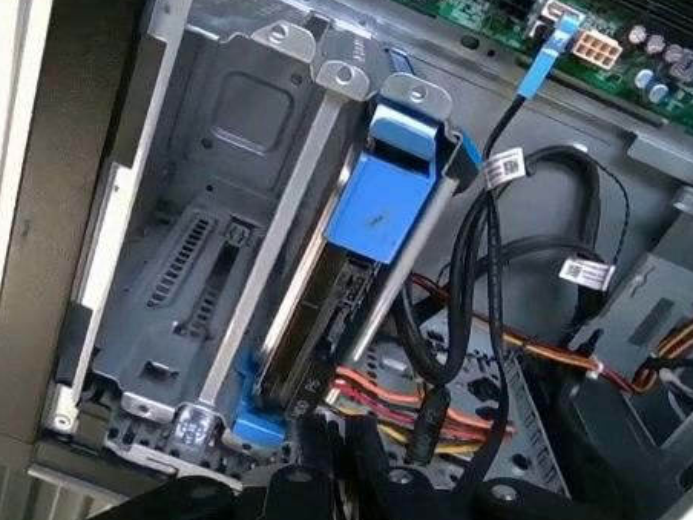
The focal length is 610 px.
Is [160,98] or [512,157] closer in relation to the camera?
[160,98]

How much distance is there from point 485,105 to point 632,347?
0.446 ft

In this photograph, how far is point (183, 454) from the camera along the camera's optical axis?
0.193 metres

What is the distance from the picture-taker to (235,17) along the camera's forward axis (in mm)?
171

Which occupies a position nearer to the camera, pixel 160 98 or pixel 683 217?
pixel 160 98

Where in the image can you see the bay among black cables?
[483,263]

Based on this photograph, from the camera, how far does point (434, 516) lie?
10.0cm

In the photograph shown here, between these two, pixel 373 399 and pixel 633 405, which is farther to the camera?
pixel 633 405

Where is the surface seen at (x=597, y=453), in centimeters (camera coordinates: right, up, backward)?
(10.7, -8.3, -26.6)

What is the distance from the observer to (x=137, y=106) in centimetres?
14.0

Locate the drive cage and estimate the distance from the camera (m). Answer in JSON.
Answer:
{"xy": [216, 246], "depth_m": 0.294}

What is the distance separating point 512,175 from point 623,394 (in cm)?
12.2

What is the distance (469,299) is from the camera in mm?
290

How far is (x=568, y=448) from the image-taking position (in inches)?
11.08

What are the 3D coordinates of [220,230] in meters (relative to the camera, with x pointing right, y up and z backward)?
(-0.065, 0.015, -0.308)

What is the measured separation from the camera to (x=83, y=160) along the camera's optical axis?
140 millimetres

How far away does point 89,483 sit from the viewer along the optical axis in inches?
7.46

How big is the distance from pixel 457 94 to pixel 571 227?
0.095 m

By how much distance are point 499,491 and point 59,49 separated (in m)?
0.129
